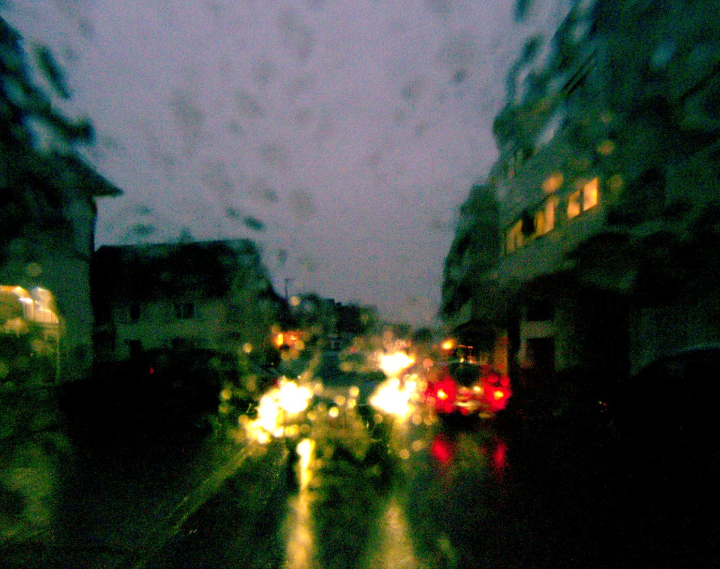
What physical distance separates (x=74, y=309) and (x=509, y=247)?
637 inches

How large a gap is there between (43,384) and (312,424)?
10990 millimetres

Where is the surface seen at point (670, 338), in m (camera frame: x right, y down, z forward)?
(7.15, 1.29, 10.29)

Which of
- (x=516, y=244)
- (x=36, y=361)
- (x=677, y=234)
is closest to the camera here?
(x=677, y=234)

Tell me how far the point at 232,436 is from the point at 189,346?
1041 inches

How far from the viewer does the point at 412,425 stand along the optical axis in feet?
32.1

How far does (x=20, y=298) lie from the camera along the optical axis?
449 inches

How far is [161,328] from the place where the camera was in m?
29.2

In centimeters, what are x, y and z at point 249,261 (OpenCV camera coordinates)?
(-837, -168, 3380)

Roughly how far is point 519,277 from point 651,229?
710 cm

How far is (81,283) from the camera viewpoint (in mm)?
14312

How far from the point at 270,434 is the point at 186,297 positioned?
73.6 ft

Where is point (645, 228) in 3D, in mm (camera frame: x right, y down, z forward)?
(6266, -1167, 10211)

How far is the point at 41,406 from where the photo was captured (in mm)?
11638

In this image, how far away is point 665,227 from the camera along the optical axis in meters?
9.60

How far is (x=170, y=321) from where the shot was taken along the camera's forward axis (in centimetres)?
2909

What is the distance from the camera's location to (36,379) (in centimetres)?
1283

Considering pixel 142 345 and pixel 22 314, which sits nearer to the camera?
pixel 22 314

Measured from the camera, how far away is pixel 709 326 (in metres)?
9.22

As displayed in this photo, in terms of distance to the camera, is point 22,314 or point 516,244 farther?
point 516,244

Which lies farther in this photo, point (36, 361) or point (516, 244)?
point (516, 244)

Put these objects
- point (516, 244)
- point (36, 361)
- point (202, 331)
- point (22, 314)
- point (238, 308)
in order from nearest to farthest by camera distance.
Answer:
point (22, 314), point (36, 361), point (516, 244), point (202, 331), point (238, 308)

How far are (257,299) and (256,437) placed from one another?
26845 mm
